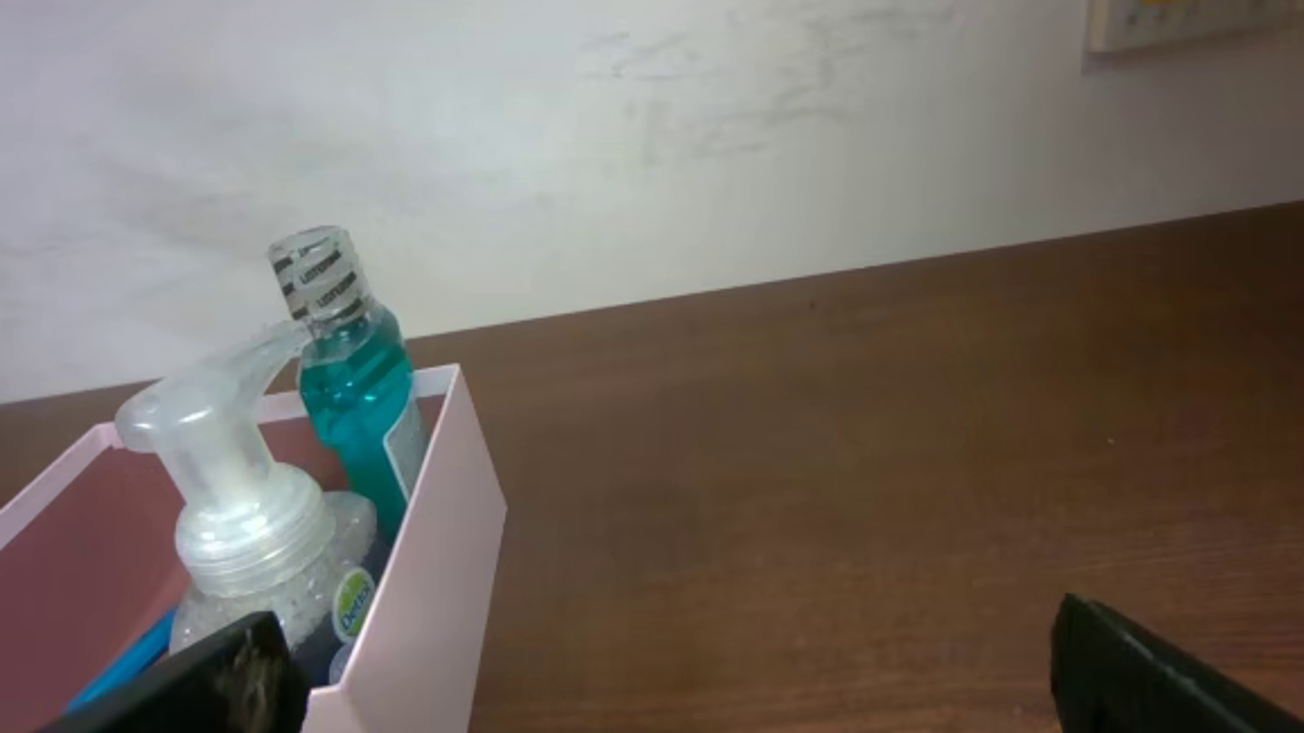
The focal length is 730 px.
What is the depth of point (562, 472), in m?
0.428
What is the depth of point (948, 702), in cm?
26.5
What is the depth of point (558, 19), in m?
0.524
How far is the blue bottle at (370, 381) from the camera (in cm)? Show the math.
True size ~ 4.5 cm
Edge pixels: (306, 403), (411, 368)
Size in the image = sqrt((411 - 306)**2 + (403 - 368)**2) = 111 px
Distance = focal length * true size / size in the image = 730 * 4.5 / 111 = 29.6 cm
